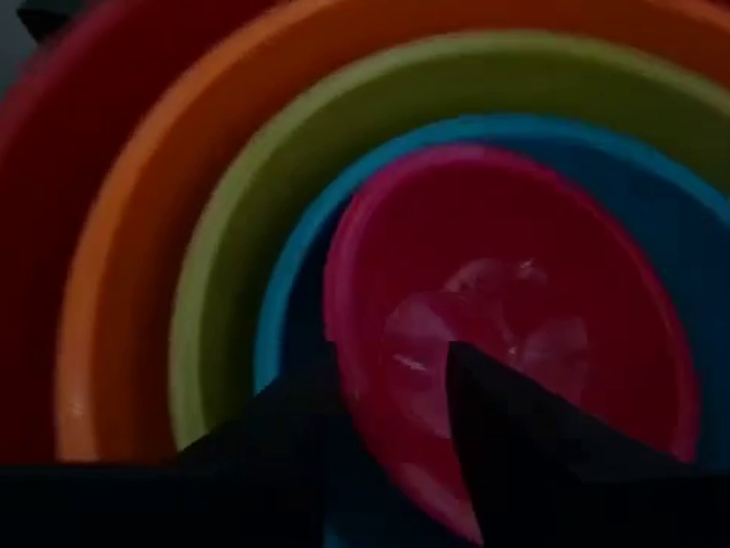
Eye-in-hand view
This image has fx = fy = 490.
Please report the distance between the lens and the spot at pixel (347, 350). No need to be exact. approximately 11 centimeters
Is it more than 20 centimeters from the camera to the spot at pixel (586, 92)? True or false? false
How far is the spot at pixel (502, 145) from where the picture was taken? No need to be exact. approximately 15 centimeters
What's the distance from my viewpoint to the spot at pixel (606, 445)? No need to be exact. approximately 6 centimeters
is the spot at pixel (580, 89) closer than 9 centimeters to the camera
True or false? false
